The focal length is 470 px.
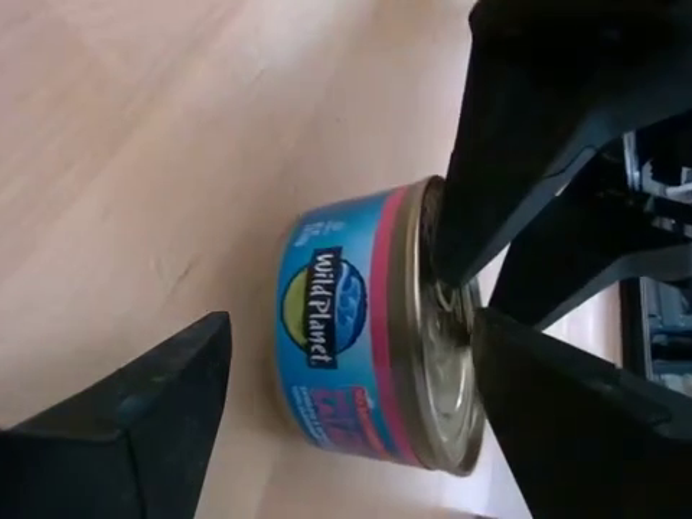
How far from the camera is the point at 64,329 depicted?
0.349 feet

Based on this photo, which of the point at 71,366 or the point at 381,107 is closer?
the point at 71,366

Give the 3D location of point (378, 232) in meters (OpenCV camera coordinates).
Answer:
(0.009, -0.008, 0.135)

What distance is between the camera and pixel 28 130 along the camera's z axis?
0.352 ft

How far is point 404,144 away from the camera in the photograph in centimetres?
24.9

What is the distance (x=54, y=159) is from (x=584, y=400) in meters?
0.12

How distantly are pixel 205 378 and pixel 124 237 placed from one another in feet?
0.19

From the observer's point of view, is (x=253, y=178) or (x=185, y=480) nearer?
(x=185, y=480)

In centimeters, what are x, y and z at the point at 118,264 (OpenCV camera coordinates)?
(-6.1, 0.1, 12.0)

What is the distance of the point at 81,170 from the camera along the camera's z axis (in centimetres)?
11.6

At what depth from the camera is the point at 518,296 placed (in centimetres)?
19.4

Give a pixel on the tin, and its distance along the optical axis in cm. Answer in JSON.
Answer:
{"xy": [387, 325], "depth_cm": 12.4}

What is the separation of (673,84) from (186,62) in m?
0.14

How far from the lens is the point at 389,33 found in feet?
0.85

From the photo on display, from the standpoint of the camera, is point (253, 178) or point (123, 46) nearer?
point (123, 46)

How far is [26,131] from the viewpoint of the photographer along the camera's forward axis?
107mm

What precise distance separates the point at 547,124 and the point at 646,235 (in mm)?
82

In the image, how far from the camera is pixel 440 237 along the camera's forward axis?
0.479 ft
